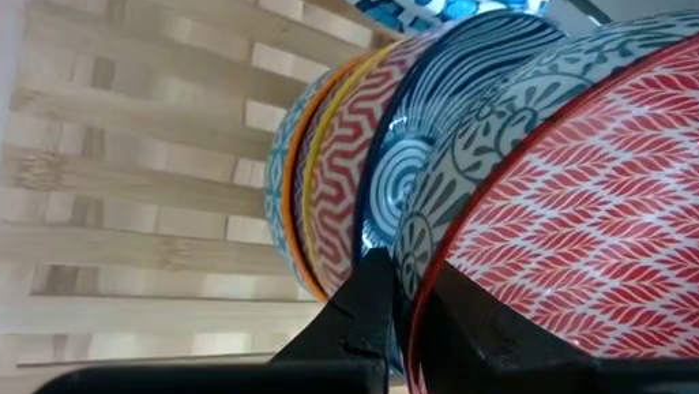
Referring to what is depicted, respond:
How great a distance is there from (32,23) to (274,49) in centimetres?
9.7

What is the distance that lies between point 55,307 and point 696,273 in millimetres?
235

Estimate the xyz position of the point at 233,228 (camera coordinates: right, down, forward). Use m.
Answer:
(-0.057, 0.016, 0.222)

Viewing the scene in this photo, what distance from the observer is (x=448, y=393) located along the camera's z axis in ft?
0.245

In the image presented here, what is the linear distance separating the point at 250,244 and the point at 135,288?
0.055 meters

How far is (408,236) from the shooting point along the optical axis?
0.090 meters

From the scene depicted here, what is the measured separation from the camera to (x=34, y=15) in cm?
17.2

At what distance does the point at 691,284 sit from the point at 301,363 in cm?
14.4

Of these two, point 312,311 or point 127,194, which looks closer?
point 127,194

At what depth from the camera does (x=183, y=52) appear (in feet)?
0.661

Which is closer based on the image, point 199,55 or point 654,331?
point 654,331

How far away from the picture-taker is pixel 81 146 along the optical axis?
185 millimetres

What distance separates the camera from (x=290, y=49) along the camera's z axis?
22.2 cm

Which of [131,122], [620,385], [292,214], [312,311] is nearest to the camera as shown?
[620,385]

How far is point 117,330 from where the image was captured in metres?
0.199

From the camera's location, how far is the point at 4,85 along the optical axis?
170 mm

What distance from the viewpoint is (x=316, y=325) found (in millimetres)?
68

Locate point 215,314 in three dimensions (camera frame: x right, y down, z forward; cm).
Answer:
(-6.6, 5.8, 22.2)

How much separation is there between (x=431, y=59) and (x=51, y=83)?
0.149 m

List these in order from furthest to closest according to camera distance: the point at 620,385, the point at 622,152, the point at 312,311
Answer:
the point at 312,311 > the point at 622,152 > the point at 620,385

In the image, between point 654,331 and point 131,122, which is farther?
point 131,122

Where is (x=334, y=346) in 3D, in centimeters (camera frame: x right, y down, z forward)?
(-0.2, 2.1, 6.1)

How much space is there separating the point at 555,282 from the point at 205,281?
159mm
